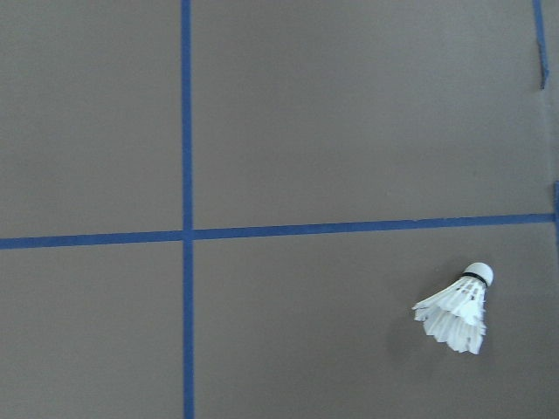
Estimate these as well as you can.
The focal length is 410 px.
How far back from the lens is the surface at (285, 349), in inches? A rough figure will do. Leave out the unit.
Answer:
16
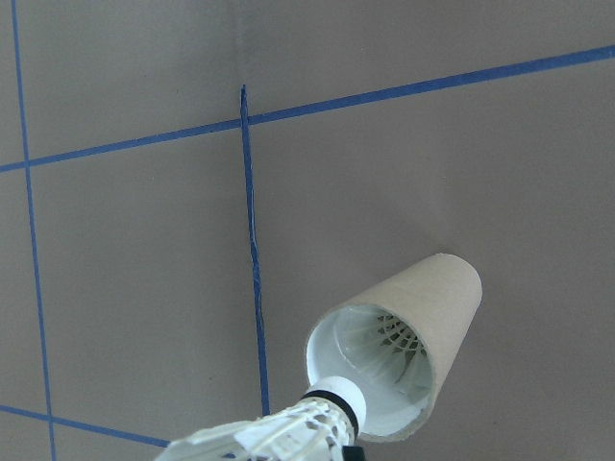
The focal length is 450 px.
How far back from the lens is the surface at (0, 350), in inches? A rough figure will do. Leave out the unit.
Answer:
26
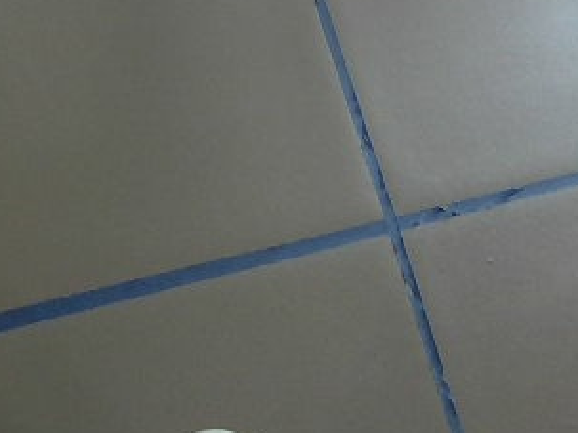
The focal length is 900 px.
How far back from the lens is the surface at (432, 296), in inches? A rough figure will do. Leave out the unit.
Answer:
24
